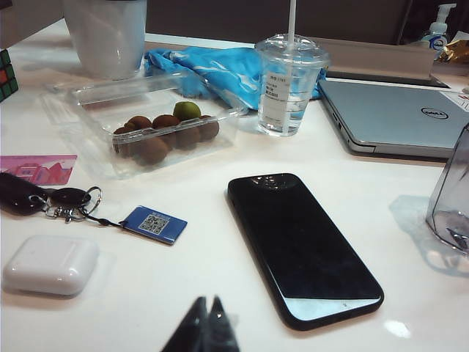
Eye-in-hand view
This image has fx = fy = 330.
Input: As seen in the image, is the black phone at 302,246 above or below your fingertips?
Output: above
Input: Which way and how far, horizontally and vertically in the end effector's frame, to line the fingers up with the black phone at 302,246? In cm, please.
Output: right: 5.9 centimeters, then down: 10.6 centimeters
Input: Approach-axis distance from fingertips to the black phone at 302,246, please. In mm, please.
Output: 151 millimeters
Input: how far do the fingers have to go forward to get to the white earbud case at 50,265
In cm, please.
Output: 10.4 centimeters
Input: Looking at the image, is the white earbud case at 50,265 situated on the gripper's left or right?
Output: left
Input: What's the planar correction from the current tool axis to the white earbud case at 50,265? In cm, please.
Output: left: 12.1 centimeters, then down: 8.4 centimeters
